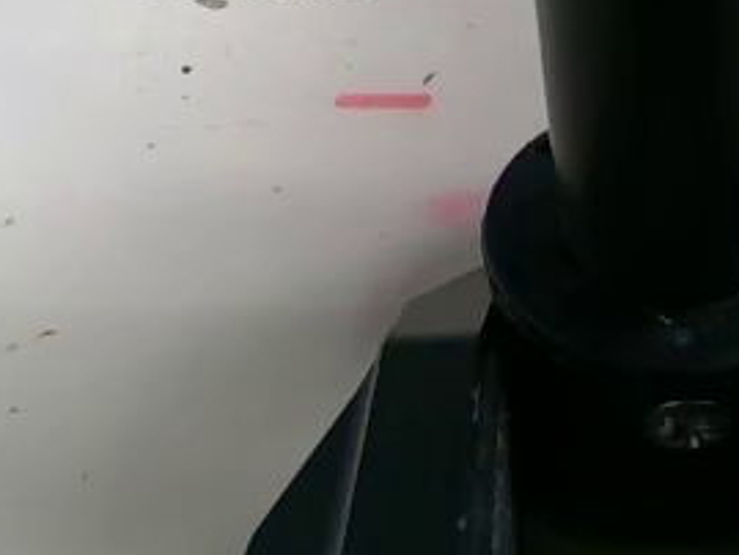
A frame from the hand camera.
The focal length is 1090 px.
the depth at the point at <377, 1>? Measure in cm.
~14.4 cm
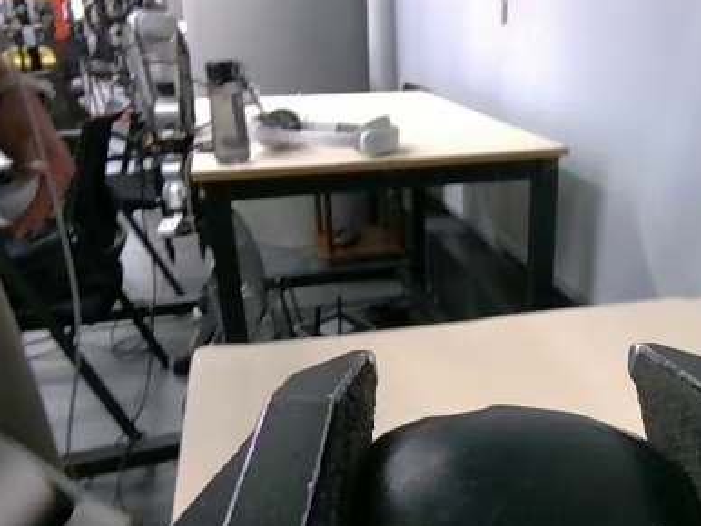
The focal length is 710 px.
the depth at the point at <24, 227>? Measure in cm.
~88.4 cm
